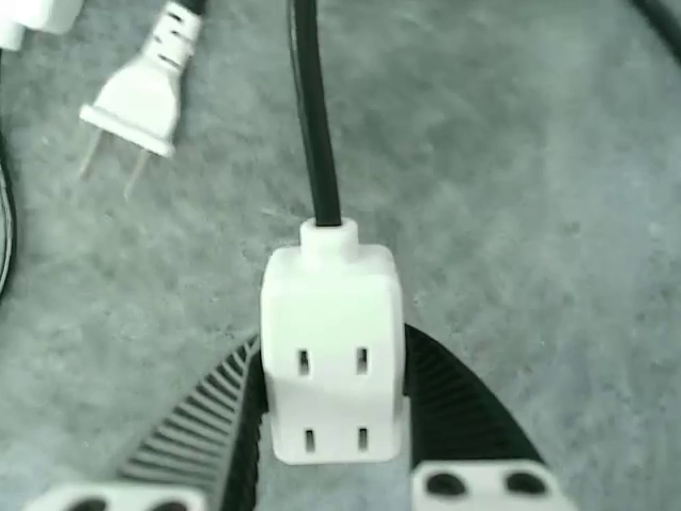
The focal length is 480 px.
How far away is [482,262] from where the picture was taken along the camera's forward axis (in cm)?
16.4

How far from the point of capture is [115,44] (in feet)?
0.439

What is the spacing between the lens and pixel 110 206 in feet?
0.489

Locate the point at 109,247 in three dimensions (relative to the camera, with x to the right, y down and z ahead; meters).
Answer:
(-0.073, -0.003, 0.154)

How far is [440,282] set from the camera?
166 mm

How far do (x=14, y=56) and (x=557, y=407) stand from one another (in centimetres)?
21.5

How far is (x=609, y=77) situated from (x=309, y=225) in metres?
0.109

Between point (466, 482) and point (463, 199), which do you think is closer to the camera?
point (466, 482)

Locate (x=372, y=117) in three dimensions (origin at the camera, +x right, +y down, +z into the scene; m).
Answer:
(0.010, -0.042, 0.145)

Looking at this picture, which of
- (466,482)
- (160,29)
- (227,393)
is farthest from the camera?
(160,29)

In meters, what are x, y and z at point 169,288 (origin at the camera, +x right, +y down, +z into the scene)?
(-0.057, 0.011, 0.160)

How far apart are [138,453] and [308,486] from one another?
127 mm

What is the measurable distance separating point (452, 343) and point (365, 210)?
6.0 centimetres

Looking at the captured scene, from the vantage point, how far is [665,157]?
0.156m

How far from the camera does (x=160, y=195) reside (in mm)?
149

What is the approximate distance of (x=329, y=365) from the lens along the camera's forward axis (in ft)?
0.328

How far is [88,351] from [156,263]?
41 millimetres

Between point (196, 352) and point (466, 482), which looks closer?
point (466, 482)

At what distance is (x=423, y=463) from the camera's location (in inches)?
3.03

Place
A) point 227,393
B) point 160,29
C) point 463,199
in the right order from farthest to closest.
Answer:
point 463,199
point 160,29
point 227,393

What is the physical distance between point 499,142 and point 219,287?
0.332 feet

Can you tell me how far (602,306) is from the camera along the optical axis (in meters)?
0.174
